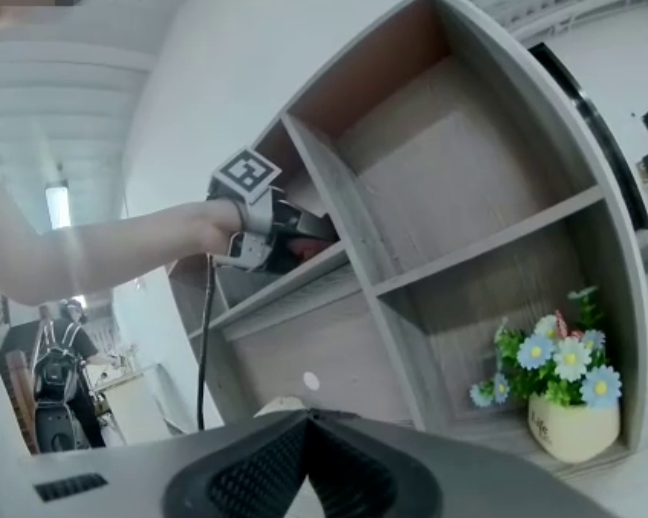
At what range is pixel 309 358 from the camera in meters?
0.51

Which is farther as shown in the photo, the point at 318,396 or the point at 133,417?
the point at 133,417

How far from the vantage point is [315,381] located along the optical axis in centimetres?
50.4

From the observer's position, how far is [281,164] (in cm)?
42.1

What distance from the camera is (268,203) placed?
0.28m

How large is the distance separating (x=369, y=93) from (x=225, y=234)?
0.30 metres

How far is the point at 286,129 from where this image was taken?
1.120 ft

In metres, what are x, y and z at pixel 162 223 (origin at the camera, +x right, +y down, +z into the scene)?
(-0.194, -0.048, 0.243)

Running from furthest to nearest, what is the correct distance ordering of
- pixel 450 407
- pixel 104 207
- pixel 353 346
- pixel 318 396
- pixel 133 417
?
pixel 104 207, pixel 133 417, pixel 318 396, pixel 353 346, pixel 450 407

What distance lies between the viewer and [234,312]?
43.0 centimetres

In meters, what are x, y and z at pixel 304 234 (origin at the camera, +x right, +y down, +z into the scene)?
(-0.026, -0.034, 0.316)

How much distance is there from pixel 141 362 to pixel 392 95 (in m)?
2.76

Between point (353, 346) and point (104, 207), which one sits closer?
point (353, 346)

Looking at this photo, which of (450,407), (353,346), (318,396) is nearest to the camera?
(450,407)

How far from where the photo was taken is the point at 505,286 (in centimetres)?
28.4

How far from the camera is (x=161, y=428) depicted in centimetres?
103.5

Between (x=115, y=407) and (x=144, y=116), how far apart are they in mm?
1842

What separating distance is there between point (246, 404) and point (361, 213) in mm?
703

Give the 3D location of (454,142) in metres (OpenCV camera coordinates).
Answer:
(0.189, -0.173, 0.303)

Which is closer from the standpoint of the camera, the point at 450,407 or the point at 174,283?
the point at 450,407

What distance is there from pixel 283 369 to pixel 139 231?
1.595 feet

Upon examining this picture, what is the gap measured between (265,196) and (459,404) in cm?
45.2

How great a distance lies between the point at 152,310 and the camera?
4.386 ft
